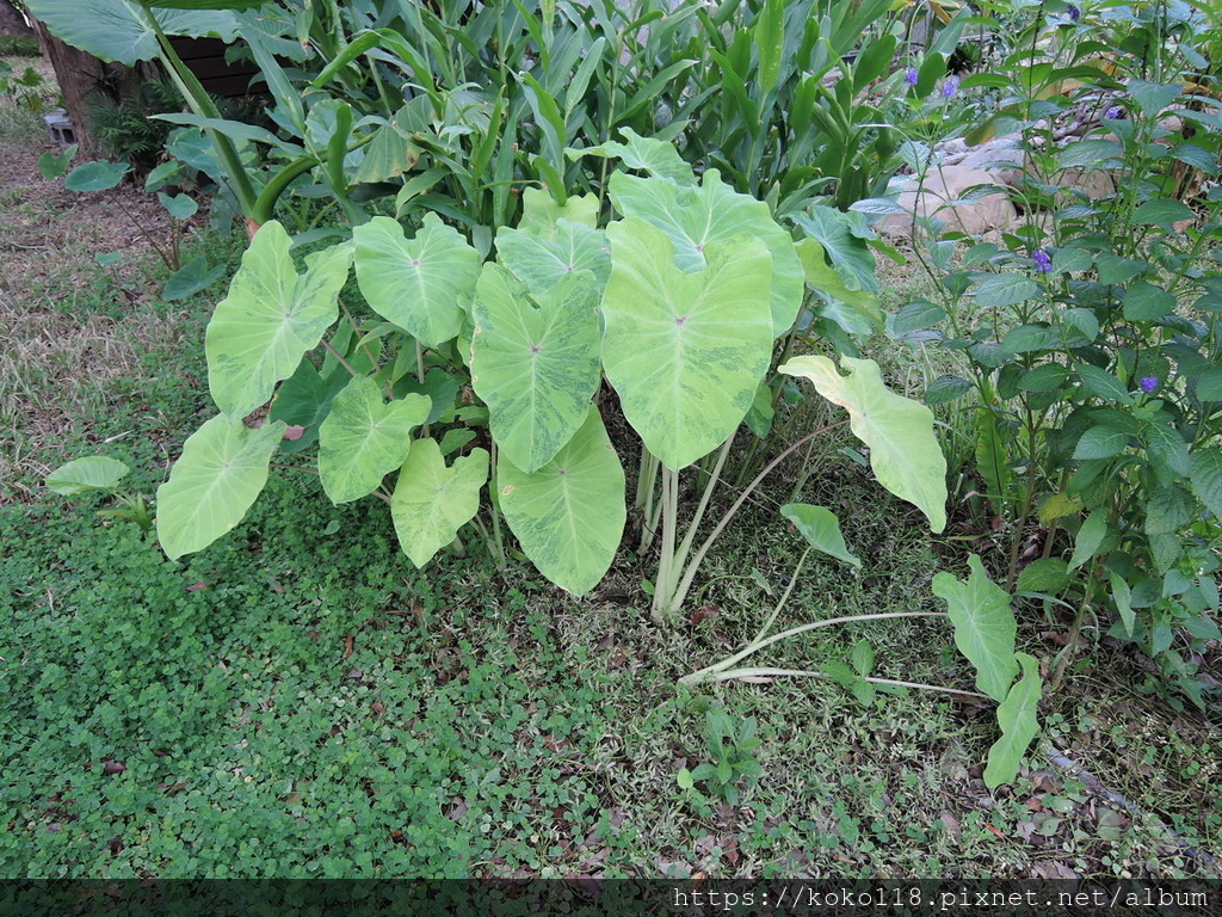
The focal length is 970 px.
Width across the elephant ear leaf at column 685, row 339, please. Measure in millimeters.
About 253mm.
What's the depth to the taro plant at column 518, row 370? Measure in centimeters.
About 112.5cm.
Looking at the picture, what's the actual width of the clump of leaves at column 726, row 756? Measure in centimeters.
About 9.6cm.
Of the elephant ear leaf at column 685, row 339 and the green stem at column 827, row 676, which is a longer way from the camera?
The green stem.
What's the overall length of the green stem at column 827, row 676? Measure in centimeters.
About 41.9cm.
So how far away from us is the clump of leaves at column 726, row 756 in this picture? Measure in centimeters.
About 119.2cm.
